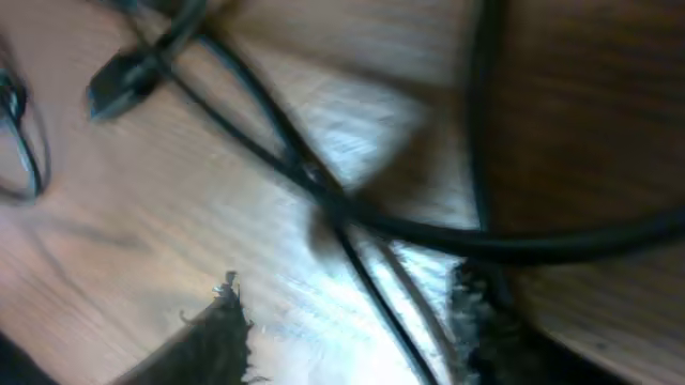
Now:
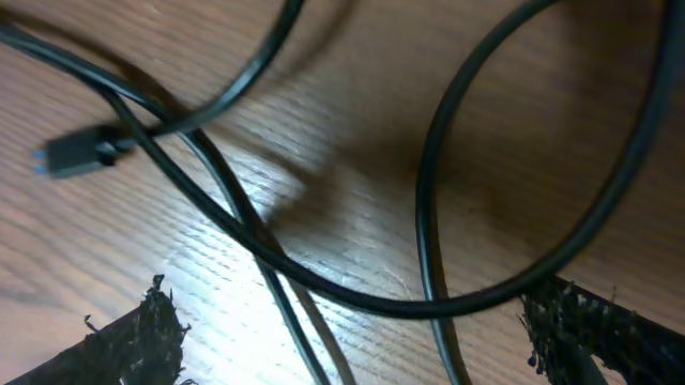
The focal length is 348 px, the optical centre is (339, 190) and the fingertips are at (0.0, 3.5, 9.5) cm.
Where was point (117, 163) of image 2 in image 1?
[156, 90]
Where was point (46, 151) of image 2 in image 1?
[92, 90]
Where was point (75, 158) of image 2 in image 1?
[115, 90]
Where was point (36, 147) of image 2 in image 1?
[89, 85]
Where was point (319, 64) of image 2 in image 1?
out of view
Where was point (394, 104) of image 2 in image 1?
out of view
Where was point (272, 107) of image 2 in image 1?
out of view
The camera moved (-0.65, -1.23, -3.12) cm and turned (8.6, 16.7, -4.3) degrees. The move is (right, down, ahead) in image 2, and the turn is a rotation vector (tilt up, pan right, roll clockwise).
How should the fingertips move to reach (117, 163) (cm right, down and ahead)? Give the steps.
Same point in image 1: (156, 90)
Lens distortion: small
Without the rotation = (156, 90) rotated by (-8.6, -16.7, 4.3) degrees = (18, 109)
Disparity in x = 18 - 117 = -99 px
Pixels from centre = 18 - 339 = -321 px
Depth = (focal length * move right - pixels from centre * move ahead) / disparity = (348 * (-0.65) - (-321) * (-3.12)) / (-99) = (-226.2 - 1001.52) / (-99) = -1227.72 / (-99) = 12.4 cm
Right of the camera = (x - centre x) * depth / focal length = (117 - 339) * 12.4 / 348 = -7.9 cm
Down from the camera = (y - centre y) * depth / focal length = (163 - 190) * 12.4 / 348 = -1.0 cm
From the fingertips = (right, down, depth) - fingertips = (-7.9, -1.0, 12.4) - (0.0, 3.5, 9.5) = (-7.9, -4.5, 2.9) cm
Between the fingers? no
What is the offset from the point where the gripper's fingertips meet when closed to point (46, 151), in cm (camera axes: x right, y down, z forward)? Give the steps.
Same point in image 1: (92, 90)
Lens distortion: small
Without the rotation = (92, 90) rotated by (-8.6, -16.7, 4.3) degrees = (-80, 96)
Disparity in x = -80 - 46 = -126 px
Pixels from centre = -80 - 339 = -419 px
Depth = (focal length * move right - pixels from centre * move ahead) / disparity = (348 * (-0.65) - (-419) * (-3.12)) / (-126) = (-226.2 - 1307.28) / (-126) = -1533.48 / (-126) = 12.2 cm
Right of the camera = (x - centre x) * depth / focal length = (46 - 339) * 12.2 / 348 = -10.3 cm
Down from the camera = (y - centre y) * depth / focal length = (151 - 190) * 12.2 / 348 = -1.4 cm
From the fingertips = (right, down, depth) - fingertips = (-10.3, -1.4, 12.2) - (0.0, 3.5, 9.5) = (-10.3, -4.9, 2.7) cm
Between the fingers? no
